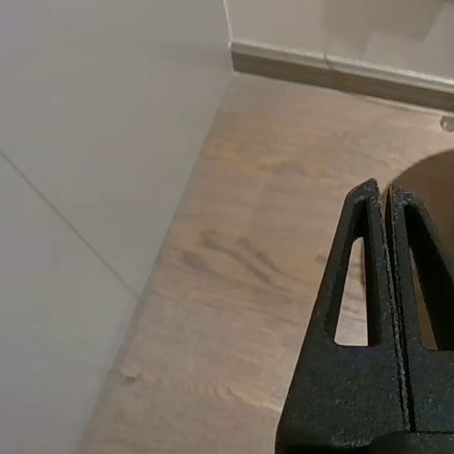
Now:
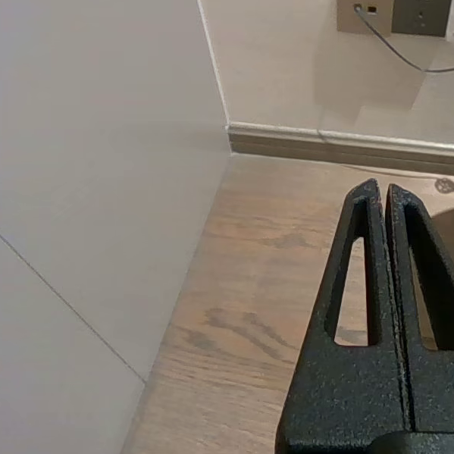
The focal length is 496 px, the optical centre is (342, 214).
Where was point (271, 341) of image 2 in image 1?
[264, 267]
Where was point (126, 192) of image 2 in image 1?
[123, 106]
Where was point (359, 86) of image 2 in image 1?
[372, 11]
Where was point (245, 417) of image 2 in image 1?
[235, 338]
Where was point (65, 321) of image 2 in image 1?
[60, 234]
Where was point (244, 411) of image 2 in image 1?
[234, 332]
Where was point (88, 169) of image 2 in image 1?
[84, 79]
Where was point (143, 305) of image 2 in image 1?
[138, 222]
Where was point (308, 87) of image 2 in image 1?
[317, 8]
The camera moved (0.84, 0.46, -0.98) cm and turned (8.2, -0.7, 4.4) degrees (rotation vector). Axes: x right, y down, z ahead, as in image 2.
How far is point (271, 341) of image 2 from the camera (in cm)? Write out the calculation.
Match in image 1: (264, 267)
Lens distortion: small
With the camera's turn undone = (264, 267) rotated by (-8.2, 0.7, -4.4) degrees = (275, 346)
Disparity in y = 346 - 341 = 5 px, too small to triangulate
Estimated depth ≈ 86.4 cm
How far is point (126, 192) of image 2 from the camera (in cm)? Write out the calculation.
Match in image 1: (123, 106)
Lens distortion: small
With the camera's turn undone = (123, 106) rotated by (-8.2, 0.7, -4.4) degrees = (129, 195)
Disparity in x = 129 - 126 = 3 px, too small to triangulate
Estimated depth ≈ 68.0 cm
